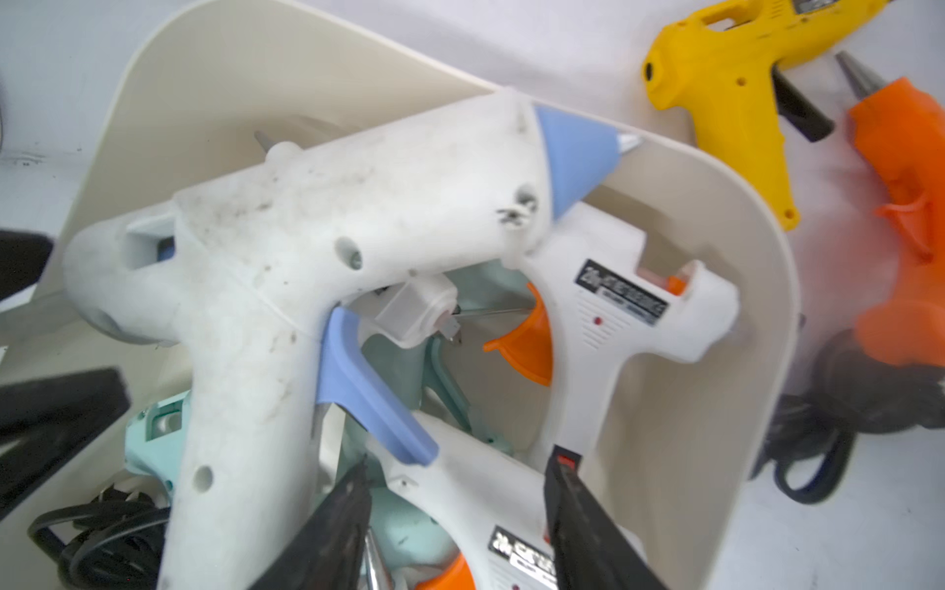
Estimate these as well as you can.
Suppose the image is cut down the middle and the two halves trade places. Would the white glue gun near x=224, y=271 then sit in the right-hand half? yes
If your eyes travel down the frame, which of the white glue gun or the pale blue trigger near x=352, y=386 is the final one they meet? the pale blue trigger
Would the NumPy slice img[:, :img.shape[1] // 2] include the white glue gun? yes
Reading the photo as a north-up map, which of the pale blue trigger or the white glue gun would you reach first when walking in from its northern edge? the white glue gun
